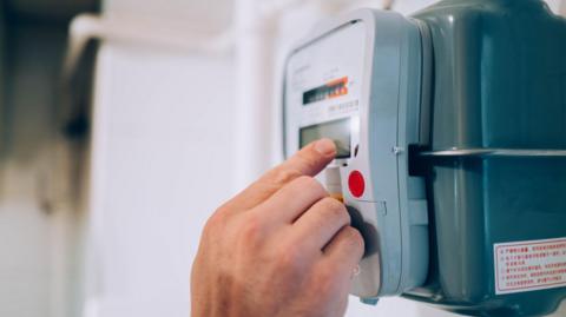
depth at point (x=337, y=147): 481 mm
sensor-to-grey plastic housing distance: 450 mm
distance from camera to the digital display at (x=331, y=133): 491 mm
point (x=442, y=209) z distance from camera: 449 mm
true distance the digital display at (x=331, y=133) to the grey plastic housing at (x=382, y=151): 51 mm
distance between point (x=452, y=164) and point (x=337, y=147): 77 mm
